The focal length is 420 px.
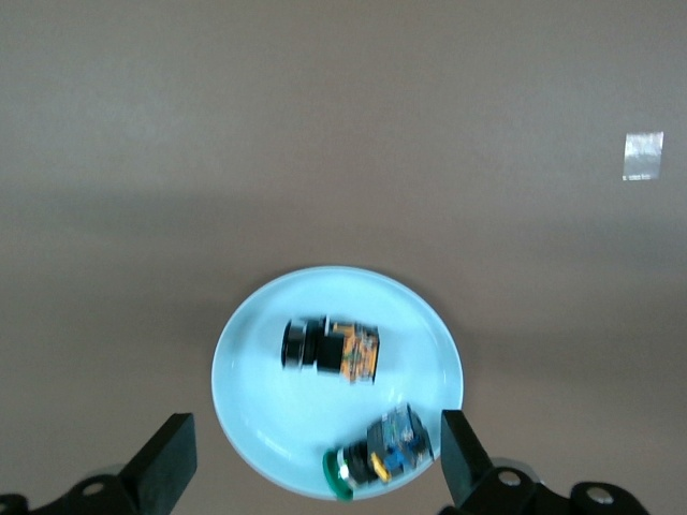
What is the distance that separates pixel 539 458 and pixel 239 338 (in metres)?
0.254

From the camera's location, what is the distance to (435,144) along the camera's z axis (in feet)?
0.932

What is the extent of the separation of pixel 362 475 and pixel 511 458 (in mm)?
123

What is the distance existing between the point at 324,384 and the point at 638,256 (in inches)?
9.68

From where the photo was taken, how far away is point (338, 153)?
28.9 centimetres

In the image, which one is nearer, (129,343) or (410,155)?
(410,155)

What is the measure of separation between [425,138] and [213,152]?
149 millimetres

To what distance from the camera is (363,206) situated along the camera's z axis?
0.968 ft

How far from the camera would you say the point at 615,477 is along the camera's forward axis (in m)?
0.328

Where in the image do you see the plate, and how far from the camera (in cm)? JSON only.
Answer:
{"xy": [259, 376], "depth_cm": 32.2}

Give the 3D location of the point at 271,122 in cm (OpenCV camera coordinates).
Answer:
(-5.2, -9.6, 28.7)

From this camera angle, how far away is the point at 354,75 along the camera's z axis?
278mm

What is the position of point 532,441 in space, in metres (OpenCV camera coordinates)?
(0.147, 0.141, 0.325)

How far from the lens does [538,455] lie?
327 millimetres

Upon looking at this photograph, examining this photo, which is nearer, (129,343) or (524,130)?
(524,130)

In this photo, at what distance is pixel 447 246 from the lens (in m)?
0.298

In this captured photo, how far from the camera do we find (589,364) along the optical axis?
31.0 centimetres
